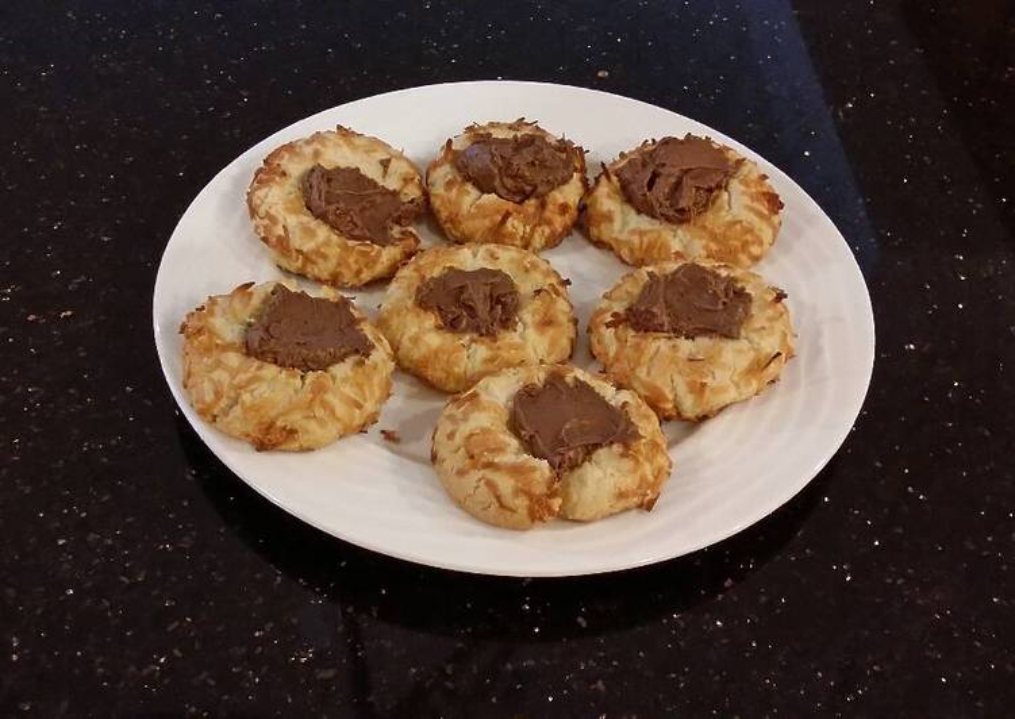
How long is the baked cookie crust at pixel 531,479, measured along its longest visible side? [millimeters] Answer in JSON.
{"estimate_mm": 81}

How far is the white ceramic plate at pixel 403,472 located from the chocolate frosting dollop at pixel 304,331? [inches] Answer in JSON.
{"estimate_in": 2.5}

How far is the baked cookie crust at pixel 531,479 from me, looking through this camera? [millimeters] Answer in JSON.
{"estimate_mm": 549}

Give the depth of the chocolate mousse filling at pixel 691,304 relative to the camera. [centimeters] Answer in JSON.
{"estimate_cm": 60.8}

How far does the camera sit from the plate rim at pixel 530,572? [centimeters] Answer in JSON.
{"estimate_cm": 53.7}

